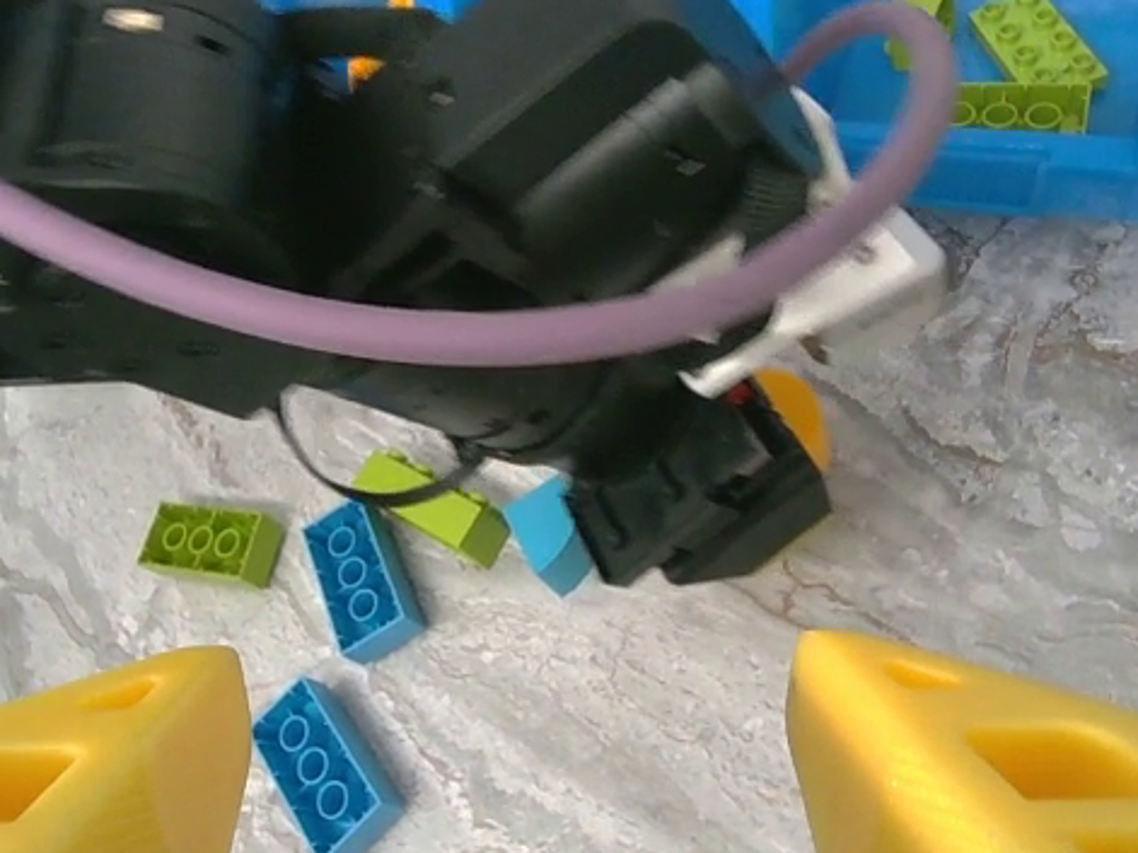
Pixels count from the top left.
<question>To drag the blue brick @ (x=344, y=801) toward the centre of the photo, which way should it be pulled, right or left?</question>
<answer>right</answer>
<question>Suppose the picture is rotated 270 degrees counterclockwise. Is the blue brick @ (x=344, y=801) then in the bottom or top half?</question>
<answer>top</answer>
